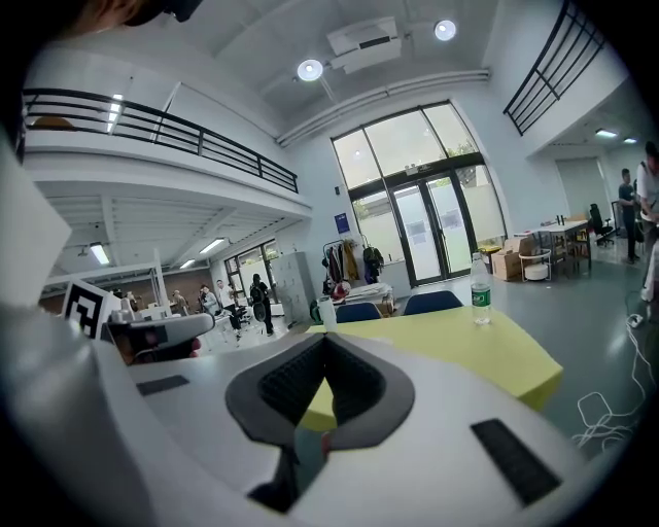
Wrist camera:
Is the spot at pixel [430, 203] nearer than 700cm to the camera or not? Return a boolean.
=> true
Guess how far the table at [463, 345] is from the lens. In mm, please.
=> Around 450mm.
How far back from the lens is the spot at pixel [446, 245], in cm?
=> Close to 299.9cm.
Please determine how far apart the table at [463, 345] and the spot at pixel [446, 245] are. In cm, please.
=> I'd say 337.0cm.
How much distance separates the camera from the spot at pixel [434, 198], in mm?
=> 3004mm or so.
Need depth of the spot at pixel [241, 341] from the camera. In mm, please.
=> Close to 3307mm.
